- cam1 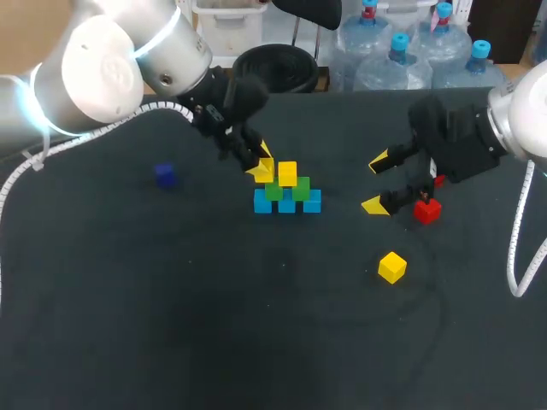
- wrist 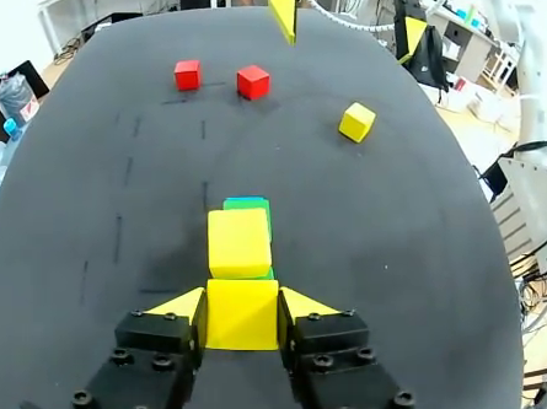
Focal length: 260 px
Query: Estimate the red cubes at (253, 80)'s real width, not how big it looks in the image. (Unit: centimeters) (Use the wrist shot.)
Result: Just about 4.2 centimeters.
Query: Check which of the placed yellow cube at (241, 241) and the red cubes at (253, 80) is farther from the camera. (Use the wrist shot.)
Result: The red cubes lies farther out.
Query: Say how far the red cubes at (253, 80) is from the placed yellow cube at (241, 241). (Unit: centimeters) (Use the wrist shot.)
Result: roughly 23.4 centimeters
